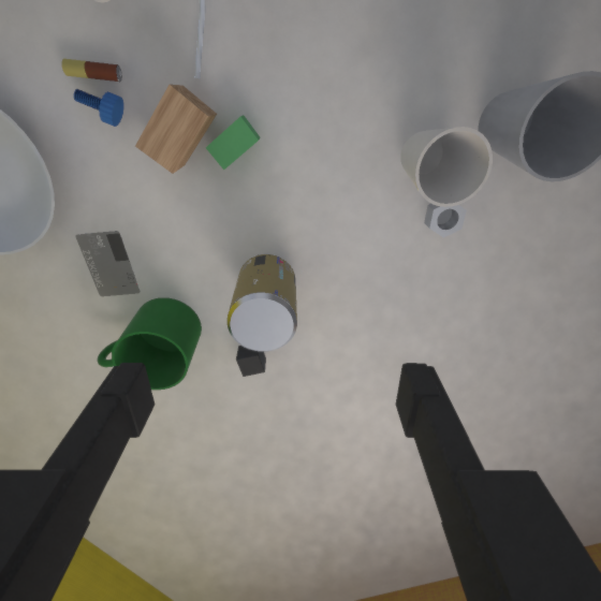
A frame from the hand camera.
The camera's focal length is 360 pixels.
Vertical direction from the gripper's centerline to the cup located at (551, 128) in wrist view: up
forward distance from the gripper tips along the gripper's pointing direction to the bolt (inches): 11.4
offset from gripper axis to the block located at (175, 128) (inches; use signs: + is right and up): (-4.3, 2.8)
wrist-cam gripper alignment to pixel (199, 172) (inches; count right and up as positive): (-4.1, 0.9)
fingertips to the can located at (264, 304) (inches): 9.2
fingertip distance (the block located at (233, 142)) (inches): 12.0
